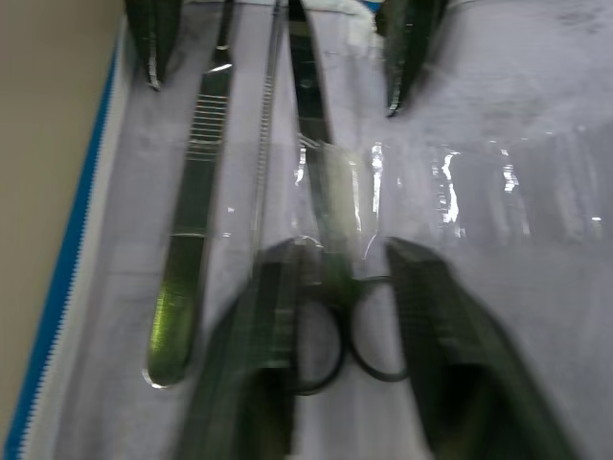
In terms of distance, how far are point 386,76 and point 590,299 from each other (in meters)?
0.093

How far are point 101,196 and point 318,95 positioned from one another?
0.242 feet

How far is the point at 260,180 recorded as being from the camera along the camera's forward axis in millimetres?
113

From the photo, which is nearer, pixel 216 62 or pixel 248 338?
pixel 248 338

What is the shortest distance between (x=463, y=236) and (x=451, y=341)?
5.4cm

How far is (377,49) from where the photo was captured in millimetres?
135

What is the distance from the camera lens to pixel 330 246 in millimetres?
106

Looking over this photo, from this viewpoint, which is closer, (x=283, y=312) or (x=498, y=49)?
(x=283, y=312)

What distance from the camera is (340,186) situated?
0.114 metres

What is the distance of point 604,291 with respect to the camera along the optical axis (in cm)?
10.7

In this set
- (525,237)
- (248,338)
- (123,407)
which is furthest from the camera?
(525,237)

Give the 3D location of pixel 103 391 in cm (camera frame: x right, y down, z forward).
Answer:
(-4.7, 3.8, 8.7)

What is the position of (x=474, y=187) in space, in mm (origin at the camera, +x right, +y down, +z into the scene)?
(52, -12, 115)

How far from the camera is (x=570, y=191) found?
115 millimetres

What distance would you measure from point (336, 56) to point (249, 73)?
3.2cm

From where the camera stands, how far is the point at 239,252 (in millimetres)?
104

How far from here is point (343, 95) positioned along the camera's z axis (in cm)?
12.7

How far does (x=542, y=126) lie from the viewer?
12.2 cm

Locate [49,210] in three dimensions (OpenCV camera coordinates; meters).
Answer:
(-0.068, -0.004, 0.099)

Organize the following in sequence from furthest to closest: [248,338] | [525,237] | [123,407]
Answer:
[525,237] → [123,407] → [248,338]

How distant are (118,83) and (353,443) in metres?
0.119

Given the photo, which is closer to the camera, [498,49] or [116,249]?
[116,249]
